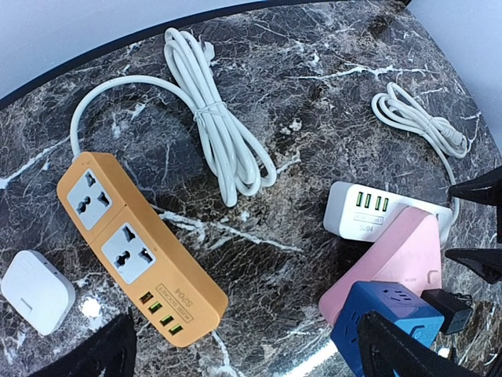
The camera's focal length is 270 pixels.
Question: What is the separation between the fingertips and the white adapter at (35, 288), in cm? Digits only.
Answer: 19.1

Question: Find the gripper displacement, left-right and up-down in the camera view, that aligns it with the black plug block at (456, 312). I need it in cm. Digits only. Count right and up as positive.
Answer: [18.2, -7.8]

Question: For alignment with the orange socket strip at (175, 294), what lateral step should the arm take, in cm? Digits only. Use signs: + is right.
Answer: -5.0

